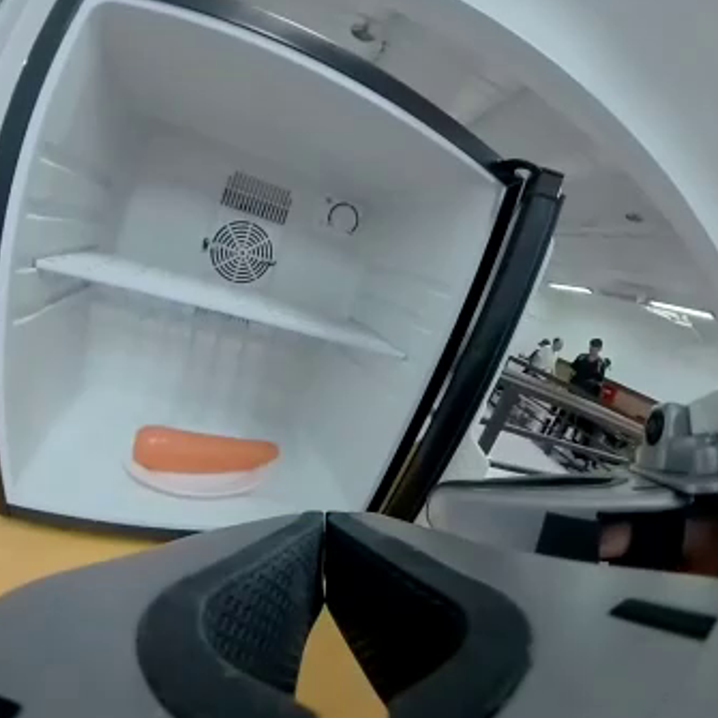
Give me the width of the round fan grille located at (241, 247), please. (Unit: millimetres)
Looks like 83 millimetres.

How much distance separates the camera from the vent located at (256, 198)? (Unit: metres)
0.398 metres or so.

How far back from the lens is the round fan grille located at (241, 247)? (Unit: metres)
It's roughly 0.412 metres from the lens.

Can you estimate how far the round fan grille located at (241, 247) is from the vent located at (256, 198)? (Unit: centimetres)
Around 6.9 centimetres.

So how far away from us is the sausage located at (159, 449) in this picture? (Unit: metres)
The sausage located at (159, 449) sits about 0.330 metres away.

